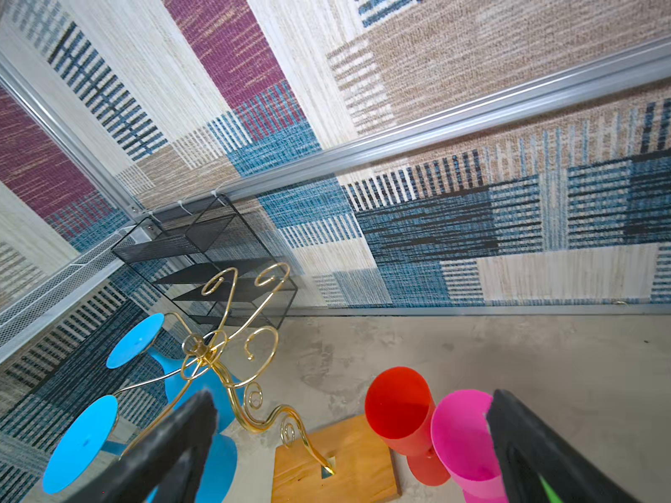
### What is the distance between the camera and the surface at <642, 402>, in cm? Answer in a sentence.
From where the picture was taken, the surface at <642, 402> is about 35.6 cm away.

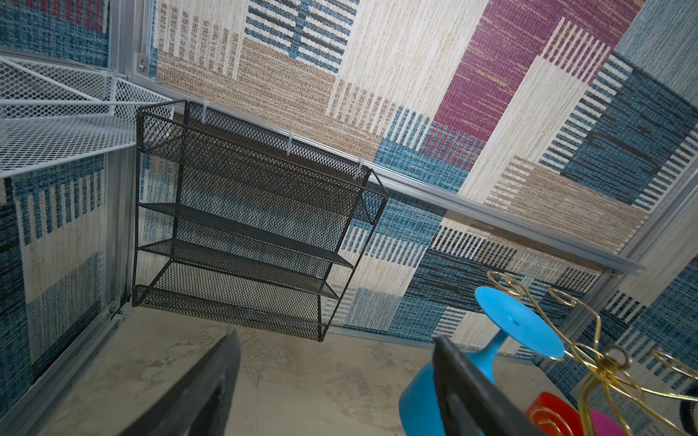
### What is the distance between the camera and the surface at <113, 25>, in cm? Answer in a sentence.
From where the picture was taken, the surface at <113, 25> is about 33.6 cm away.

